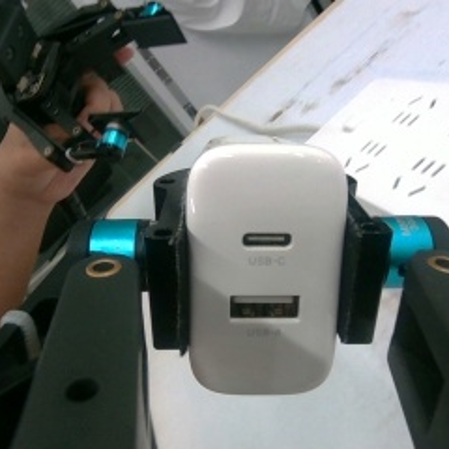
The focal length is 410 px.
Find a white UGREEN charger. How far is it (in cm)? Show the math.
Position in the image: (266, 189)
Edge pixels: (266, 143), (266, 393)
Size in pixels = 393 - 143 = 250 px
True size ≈ 5.9 cm
Distance = focal length · true size / size in pixels = 410 · 5.9 / 250 = 9.7 cm
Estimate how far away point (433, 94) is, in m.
0.232
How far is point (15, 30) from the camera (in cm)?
25.9
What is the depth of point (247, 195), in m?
0.089
